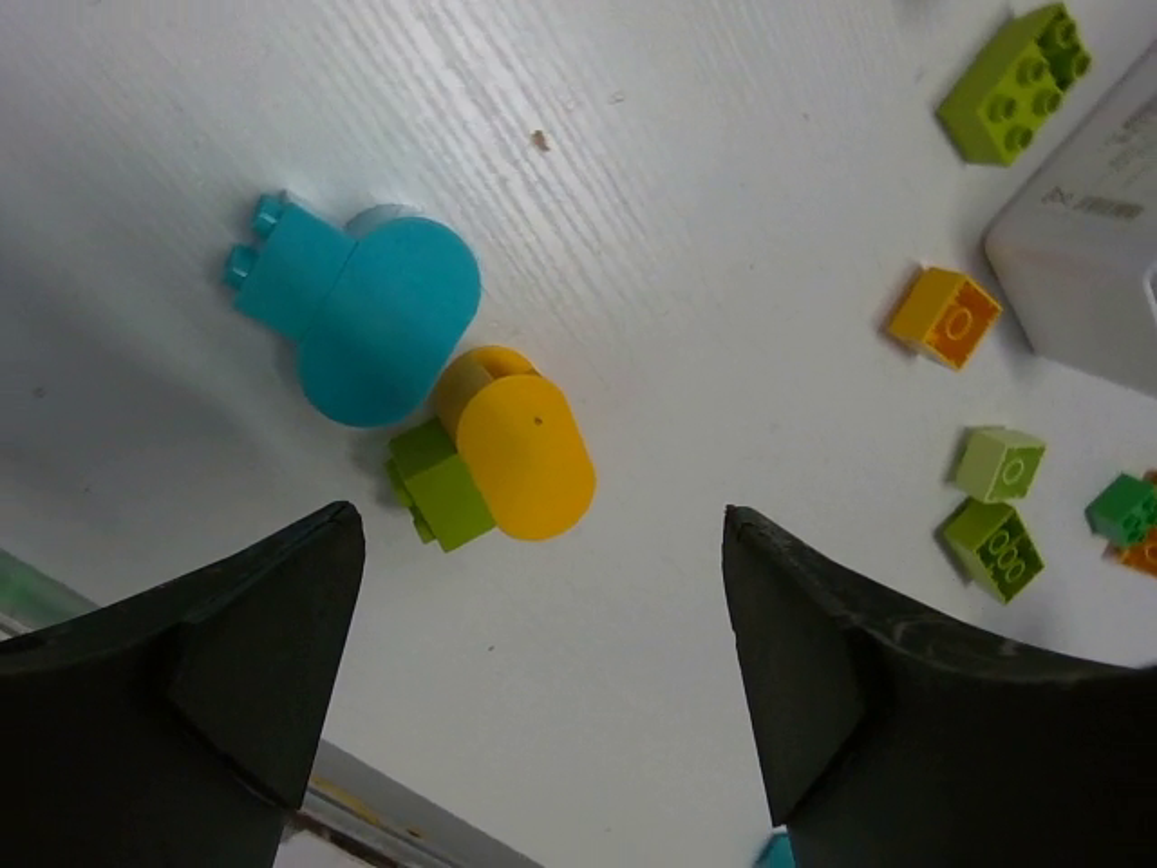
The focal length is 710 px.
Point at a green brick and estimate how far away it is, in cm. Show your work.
Pixel: (431, 483)
Opposite edges: (405, 432), (464, 543)
Apparent size = √((464 − 405)² + (543 − 432)²) = 126 px
True size ≈ 4.3 cm
Distance from the camera = focal length × true size / apparent size = 710 × 4.3 / 126 = 24.2 cm
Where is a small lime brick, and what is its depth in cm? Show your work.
Pixel: (998, 465)
Opposite edges: (985, 501), (1011, 429)
Apparent size = √((1011 − 985)² + (501 − 429)²) = 77 px
True size ≈ 3.8 cm
Distance from the camera = focal length × true size / apparent size = 710 × 3.8 / 77 = 35.0 cm
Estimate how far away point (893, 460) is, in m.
0.345
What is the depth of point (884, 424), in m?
0.333
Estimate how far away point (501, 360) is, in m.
0.239
